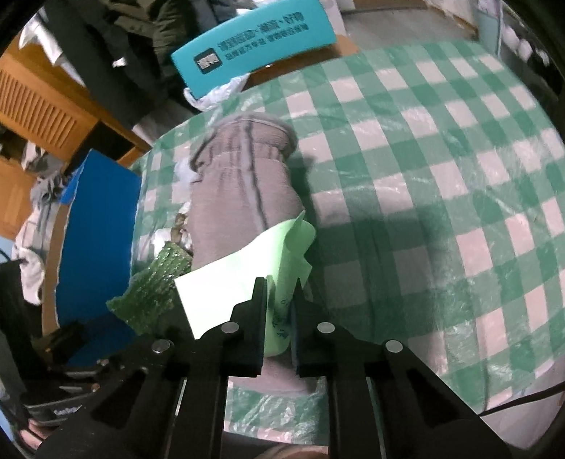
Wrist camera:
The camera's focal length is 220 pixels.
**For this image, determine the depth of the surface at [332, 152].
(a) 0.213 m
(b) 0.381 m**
(a) 0.213 m

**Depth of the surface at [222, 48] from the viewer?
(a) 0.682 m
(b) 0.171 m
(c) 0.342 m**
(c) 0.342 m

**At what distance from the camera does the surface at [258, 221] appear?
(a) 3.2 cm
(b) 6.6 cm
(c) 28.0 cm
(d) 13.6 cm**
(d) 13.6 cm

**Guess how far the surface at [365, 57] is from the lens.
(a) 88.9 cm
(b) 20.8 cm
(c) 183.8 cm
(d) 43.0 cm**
(b) 20.8 cm

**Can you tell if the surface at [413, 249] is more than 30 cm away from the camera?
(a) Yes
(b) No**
(b) No

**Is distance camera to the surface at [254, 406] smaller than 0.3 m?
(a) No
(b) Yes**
(b) Yes

